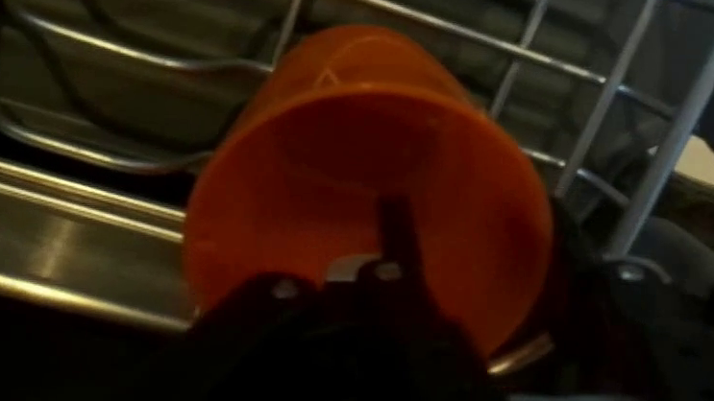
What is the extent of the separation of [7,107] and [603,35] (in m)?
0.205

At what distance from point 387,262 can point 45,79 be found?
0.159 meters

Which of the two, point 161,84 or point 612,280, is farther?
point 161,84

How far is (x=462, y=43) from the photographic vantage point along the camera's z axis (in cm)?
23.6

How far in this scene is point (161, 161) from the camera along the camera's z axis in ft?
0.808

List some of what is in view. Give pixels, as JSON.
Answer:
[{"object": "orange cup", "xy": [324, 194]}]

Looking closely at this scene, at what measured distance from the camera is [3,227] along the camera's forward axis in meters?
0.194

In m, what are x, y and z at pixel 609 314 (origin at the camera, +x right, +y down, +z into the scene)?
(0.042, 0.019, 0.118)

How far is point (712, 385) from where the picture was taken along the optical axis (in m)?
0.092

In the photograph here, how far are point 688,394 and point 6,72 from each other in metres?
0.221

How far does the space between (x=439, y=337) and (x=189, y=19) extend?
0.165 meters

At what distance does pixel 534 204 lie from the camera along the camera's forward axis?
0.490 ft

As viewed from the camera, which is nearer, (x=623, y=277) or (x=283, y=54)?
(x=623, y=277)

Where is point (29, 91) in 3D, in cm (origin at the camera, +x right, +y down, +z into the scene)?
(-11.1, -3.7, 23.3)

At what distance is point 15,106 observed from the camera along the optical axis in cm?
23.4

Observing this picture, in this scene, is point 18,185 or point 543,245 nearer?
point 543,245

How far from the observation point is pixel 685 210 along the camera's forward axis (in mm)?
309

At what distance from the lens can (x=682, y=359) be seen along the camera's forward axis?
9.7 cm
